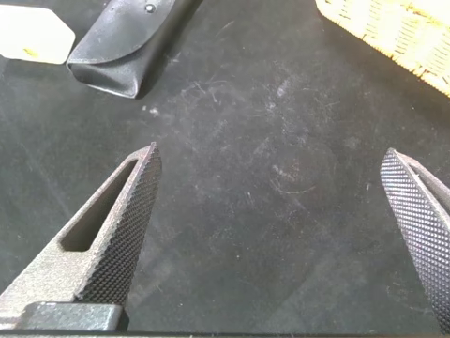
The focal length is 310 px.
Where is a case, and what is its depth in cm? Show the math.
Position in the image: (124, 48)
Endpoints: (99, 16), (159, 54)
Size in the image = sqrt((159 - 99)^2 + (54 - 16)^2) = 71 px
Actual size: about 7.0 cm
Depth = focal length * actual size / size in the image = 310 * 7.0 / 71 = 30.6 cm
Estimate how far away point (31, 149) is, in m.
0.315
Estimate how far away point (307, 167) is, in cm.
26.2
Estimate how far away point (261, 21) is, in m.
0.309
